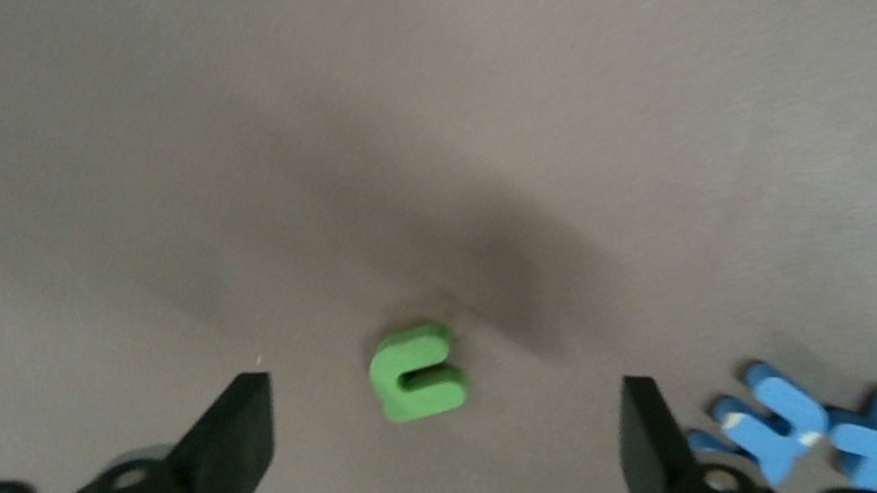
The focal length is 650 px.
Counting only the direction the gripper points, the small green letter at column 418, row 371 is ahead of the jaw tips by 2.3 cm.
To center the small green letter at column 418, row 371 on the tool axis, the gripper moves 0.9 cm to the left and 0.3 cm up.
